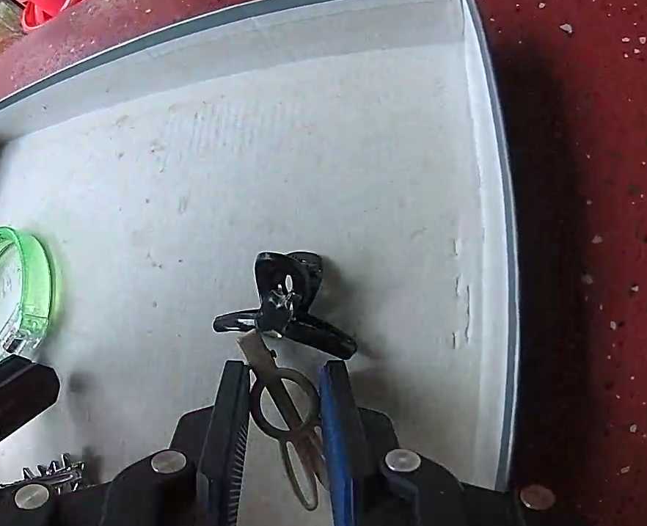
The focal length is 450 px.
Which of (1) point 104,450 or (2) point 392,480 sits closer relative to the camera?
(2) point 392,480

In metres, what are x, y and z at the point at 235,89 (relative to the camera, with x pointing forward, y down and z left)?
(0.169, -0.070, 0.034)

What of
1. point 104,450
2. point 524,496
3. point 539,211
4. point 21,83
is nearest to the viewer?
point 524,496

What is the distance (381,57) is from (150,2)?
0.153 metres

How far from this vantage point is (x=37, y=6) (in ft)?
2.510

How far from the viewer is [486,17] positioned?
14.6cm

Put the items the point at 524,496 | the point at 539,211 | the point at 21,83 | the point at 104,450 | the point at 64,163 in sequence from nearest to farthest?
1. the point at 524,496
2. the point at 539,211
3. the point at 104,450
4. the point at 64,163
5. the point at 21,83

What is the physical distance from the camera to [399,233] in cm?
13.6

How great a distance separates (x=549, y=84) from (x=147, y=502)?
0.163 metres

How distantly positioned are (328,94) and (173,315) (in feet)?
0.320

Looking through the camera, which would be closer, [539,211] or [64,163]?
[539,211]

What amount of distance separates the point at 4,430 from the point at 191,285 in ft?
0.300

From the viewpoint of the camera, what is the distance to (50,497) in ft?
0.200

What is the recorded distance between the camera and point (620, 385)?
108mm

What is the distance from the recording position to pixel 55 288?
7.01 inches

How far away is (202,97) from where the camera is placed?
0.570 feet

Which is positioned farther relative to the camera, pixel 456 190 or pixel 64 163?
pixel 64 163

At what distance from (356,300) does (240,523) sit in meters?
0.084

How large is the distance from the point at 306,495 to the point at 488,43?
16.6 cm

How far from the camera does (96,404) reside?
0.157 metres

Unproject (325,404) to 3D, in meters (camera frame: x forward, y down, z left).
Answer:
(0.104, 0.034, -0.001)

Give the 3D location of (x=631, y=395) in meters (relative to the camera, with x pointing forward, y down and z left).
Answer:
(0.106, 0.038, -0.092)

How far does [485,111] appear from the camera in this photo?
0.115 metres
